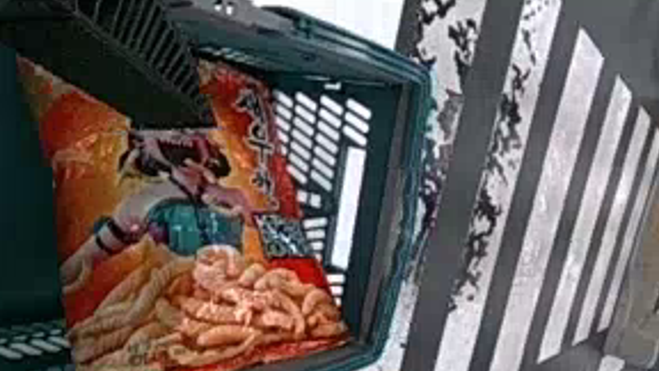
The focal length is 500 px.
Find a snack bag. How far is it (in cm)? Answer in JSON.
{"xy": [197, 294], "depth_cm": 25.9}
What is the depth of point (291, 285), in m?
0.310
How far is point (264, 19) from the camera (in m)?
0.225
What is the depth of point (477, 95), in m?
2.122
